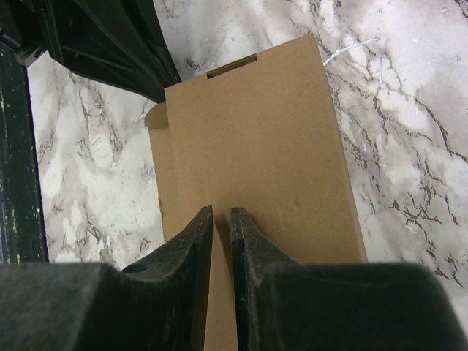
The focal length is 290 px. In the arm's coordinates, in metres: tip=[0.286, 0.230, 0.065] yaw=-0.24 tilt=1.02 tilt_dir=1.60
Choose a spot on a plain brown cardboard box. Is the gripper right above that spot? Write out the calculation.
Plain brown cardboard box: at (246, 133)
Spot straight below the gripper: (226, 211)
Offset right in the image ≈ 0.012 m
Offset up in the image ≈ 0.041 m
Image right, in the arm's axes = (cos(yaw), sin(yaw)) = (cos(-0.24), sin(-0.24)) = (0.971, -0.238)
Image up, in the arm's axes = (-sin(yaw), cos(yaw)) = (0.238, 0.971)
Move = offset right * image right + offset up * image up = 0.012 * (0.971, -0.238) + 0.041 * (0.238, 0.971) = (0.021, 0.037) m
Target = tip + move = (0.286, 0.230) + (0.021, 0.037) = (0.307, 0.267) m
Distance to move = sqrt(0.021^2 + 0.037^2) = 0.043 m
Lined up (within 0.02 m)? 0.043 >= 0.02, so no
